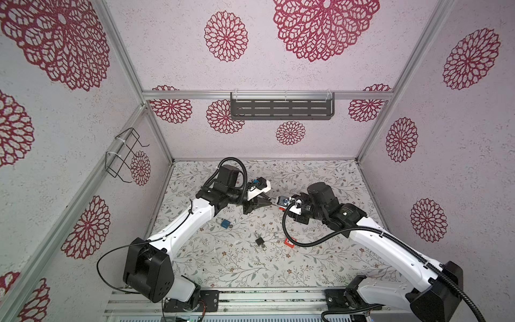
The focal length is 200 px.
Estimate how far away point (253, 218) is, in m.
0.988
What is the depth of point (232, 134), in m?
1.138
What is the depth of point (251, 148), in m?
1.229
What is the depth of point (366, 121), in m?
1.090
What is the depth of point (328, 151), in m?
1.251
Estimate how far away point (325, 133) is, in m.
1.152
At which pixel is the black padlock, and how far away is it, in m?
(260, 240), 0.907 m
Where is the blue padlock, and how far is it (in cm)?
(225, 223), 95.7 cm
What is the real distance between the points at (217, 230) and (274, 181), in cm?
41.6
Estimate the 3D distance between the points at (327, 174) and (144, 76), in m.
1.043
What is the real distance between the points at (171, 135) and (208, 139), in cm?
20.3
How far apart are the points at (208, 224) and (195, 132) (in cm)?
52.0
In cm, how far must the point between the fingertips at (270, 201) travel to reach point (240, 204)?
12.3
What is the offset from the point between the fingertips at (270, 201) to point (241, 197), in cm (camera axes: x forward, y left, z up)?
-7.3, 10.3, 2.2
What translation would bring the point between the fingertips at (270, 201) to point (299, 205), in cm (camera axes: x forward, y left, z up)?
-10.2, -8.5, 0.1
